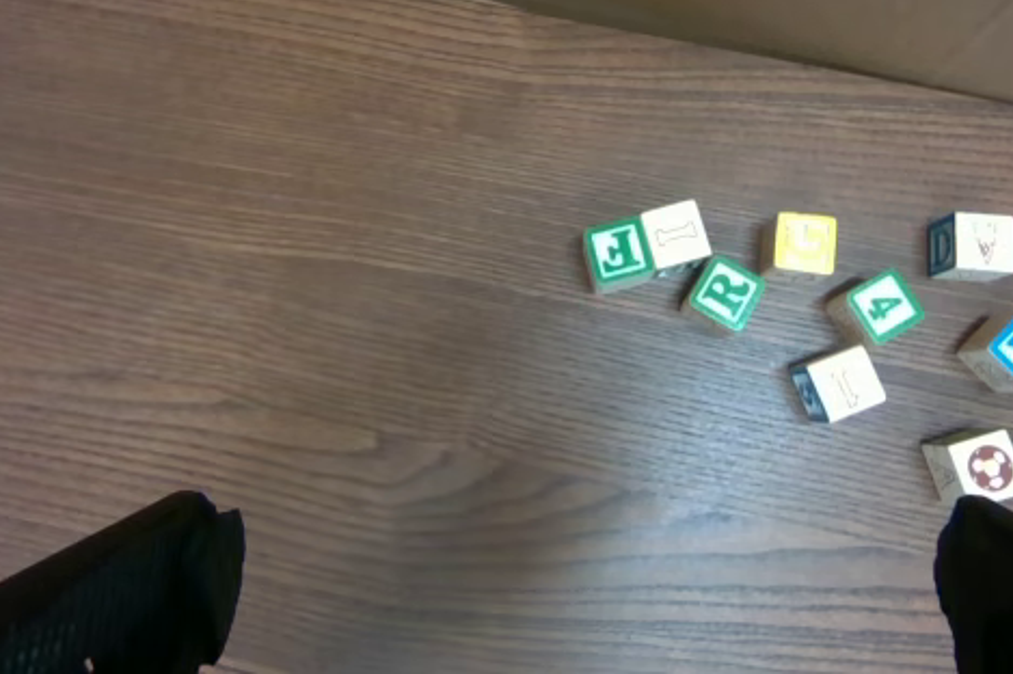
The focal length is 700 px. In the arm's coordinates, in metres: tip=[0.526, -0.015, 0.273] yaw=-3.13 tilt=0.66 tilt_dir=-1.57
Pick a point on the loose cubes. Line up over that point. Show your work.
Loose cubes: at (804, 243)
Where the gripper would land: (555, 461)
Error right in the picture ≈ 0.124 m
Error up in the picture ≈ 0.111 m
Picture right, in the arm's axes = (cos(yaw), sin(yaw)) = (cos(-3.13), sin(-3.13)) = (-1.000, -0.012)
Picture up, in the arm's axes = (-sin(yaw), cos(yaw)) = (0.012, -1.000)
Move = error right × picture right + error up × picture up = 0.124 × (-1.000, -0.012) + 0.111 × (0.012, -1.000) = (-0.123, -0.112) m
Target = tip + move = (0.526, -0.015) + (-0.123, -0.112) = (0.403, -0.127) m
Length of the move = √((-0.123)² + (-0.112)²) = 0.166 m
Already lined up (within 0.02 m)? 0.166 ≥ 0.02, so no
